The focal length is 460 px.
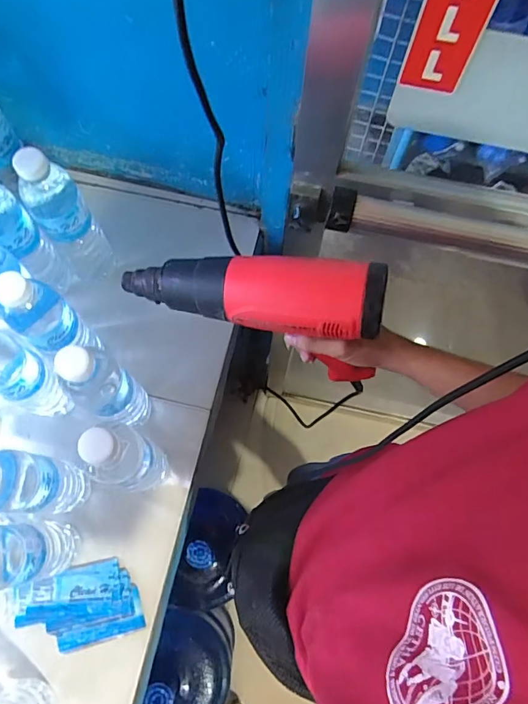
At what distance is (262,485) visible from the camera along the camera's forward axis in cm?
135.1

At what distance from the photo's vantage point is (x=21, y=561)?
40.4cm

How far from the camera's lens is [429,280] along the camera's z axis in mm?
1648

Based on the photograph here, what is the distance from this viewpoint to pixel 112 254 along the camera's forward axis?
0.66 m

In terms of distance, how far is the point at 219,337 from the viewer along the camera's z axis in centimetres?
64.2

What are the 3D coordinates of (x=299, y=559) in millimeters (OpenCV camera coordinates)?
(35, 206, 438)

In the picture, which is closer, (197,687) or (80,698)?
(80,698)

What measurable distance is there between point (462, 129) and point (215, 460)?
1116 mm

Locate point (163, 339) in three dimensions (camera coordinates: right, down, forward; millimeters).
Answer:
(-142, -13, 649)

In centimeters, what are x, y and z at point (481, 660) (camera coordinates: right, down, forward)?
(10.1, 14.4, 20.3)

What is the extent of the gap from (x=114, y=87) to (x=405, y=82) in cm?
34.9

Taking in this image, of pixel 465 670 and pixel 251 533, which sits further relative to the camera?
pixel 251 533

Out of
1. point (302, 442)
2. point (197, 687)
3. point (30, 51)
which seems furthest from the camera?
point (302, 442)

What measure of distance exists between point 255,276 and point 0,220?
295 mm

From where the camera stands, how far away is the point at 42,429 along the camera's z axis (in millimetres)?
589

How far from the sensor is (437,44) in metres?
0.38

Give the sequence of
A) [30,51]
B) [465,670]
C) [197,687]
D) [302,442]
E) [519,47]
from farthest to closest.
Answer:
[302,442], [197,687], [30,51], [519,47], [465,670]

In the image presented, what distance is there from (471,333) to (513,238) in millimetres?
1264

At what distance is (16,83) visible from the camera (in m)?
0.59

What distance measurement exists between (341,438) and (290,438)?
0.503 ft

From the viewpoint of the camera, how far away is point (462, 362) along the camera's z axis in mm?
482

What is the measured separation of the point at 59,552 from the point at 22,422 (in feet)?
0.57

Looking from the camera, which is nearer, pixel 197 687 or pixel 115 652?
pixel 115 652
